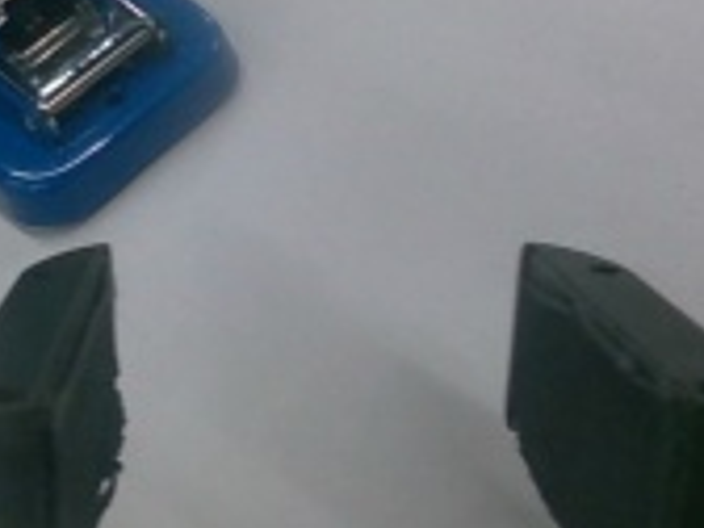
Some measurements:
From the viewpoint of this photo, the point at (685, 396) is 73 millimetres away.
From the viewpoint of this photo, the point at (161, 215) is 148 millimetres away.
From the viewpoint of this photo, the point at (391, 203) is 147 millimetres away.
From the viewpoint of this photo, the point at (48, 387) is 69 millimetres away.
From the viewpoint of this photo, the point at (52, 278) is 88 millimetres away.
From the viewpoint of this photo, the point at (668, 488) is 75 millimetres away.
